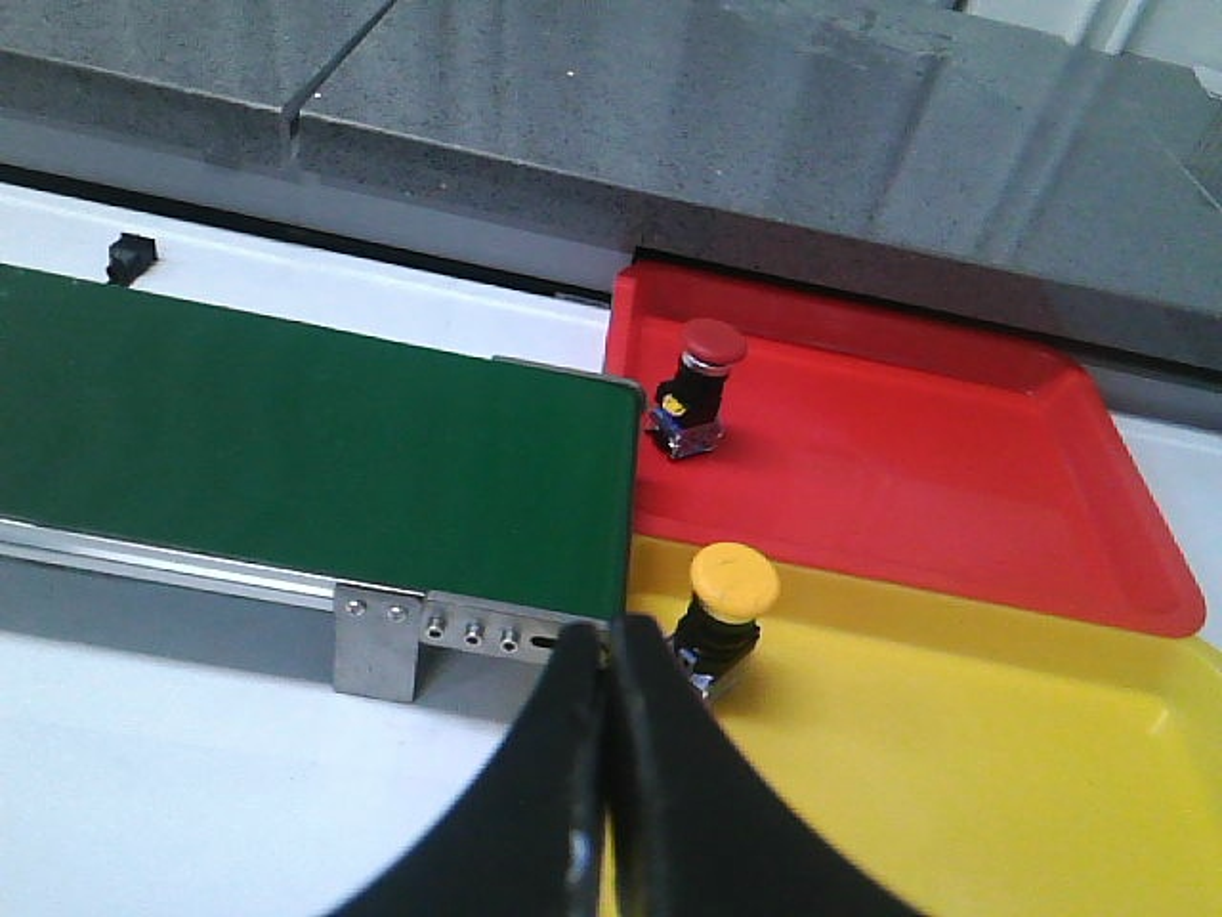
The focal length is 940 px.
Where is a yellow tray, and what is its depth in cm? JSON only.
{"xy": [1003, 759], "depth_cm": 42.8}
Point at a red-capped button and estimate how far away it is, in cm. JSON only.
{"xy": [715, 342], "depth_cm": 50.2}
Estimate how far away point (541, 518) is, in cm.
39.3
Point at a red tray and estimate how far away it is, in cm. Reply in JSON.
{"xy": [909, 449], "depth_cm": 58.7}
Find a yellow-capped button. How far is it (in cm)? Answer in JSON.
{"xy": [736, 583], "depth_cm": 38.0}
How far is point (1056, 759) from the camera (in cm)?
43.3
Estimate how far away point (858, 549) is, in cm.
51.1
